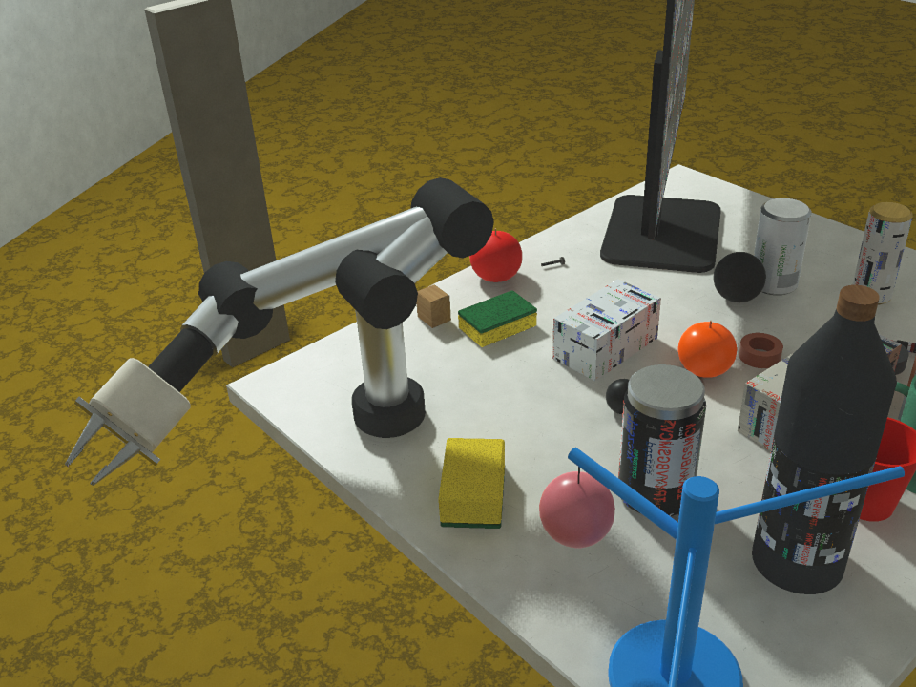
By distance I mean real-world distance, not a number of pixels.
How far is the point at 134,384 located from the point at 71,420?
5.334ft

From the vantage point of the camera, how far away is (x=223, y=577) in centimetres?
202.7

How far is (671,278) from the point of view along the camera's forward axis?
1398mm

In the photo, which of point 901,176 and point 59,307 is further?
point 901,176

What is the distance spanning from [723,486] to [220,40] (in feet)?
5.504

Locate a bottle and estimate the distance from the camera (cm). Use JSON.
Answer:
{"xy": [824, 447], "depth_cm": 81.6}

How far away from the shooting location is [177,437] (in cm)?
241.1

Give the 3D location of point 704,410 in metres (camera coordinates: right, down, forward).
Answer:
(0.244, 0.066, 0.949)

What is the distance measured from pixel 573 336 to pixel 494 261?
0.716 ft

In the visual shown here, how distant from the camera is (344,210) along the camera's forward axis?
133.66 inches

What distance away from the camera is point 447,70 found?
4539 mm

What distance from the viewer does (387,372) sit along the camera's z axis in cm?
109.6

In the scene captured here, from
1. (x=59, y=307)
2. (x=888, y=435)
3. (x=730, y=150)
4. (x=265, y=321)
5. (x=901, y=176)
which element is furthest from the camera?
(x=730, y=150)

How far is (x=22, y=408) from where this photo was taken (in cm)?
253.4

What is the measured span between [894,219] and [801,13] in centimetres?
426.6

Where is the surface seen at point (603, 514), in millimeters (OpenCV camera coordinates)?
(125, 147, 822)

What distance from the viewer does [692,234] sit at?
1481mm

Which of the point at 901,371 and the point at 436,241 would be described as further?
the point at 901,371

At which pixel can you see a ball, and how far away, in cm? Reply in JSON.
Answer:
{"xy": [739, 277], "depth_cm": 129.2}
